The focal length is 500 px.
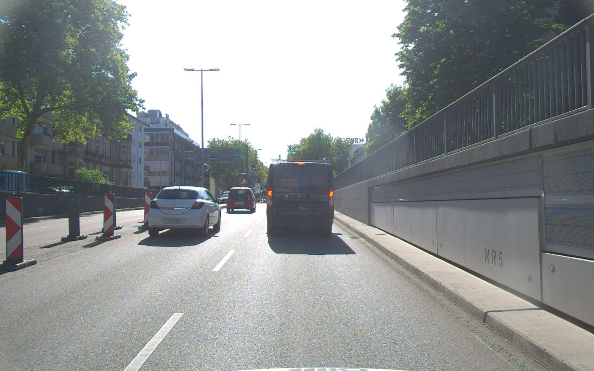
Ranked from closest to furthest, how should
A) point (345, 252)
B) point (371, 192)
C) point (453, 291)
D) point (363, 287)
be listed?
1. point (453, 291)
2. point (363, 287)
3. point (345, 252)
4. point (371, 192)

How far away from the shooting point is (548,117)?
6.13m

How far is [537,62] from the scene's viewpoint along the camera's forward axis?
251 inches

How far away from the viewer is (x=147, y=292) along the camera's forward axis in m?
7.15

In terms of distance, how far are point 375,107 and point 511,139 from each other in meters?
53.4

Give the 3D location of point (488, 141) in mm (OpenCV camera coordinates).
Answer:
(2976, -618, 7944)

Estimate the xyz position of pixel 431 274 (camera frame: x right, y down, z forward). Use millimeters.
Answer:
(2091, 1410, 8037)

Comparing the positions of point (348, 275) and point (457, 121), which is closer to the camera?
point (348, 275)

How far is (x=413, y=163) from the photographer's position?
12820 mm

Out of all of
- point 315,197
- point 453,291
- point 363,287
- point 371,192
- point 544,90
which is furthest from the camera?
point 371,192

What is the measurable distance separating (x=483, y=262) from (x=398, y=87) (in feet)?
178

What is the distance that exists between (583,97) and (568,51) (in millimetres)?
643

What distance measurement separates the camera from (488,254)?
24.0 feet

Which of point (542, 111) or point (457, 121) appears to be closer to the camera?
point (542, 111)

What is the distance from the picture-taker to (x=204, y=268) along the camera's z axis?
9207 millimetres

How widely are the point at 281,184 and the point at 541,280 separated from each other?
30.8 ft

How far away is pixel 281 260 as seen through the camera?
10296 mm

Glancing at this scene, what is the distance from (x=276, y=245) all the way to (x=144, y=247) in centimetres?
333

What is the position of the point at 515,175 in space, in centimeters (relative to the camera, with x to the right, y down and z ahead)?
(277, -8, 649)

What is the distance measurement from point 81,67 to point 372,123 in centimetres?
3360

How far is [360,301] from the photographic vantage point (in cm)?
666

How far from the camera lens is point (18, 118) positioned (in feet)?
140

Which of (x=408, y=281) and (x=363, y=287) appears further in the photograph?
(x=408, y=281)
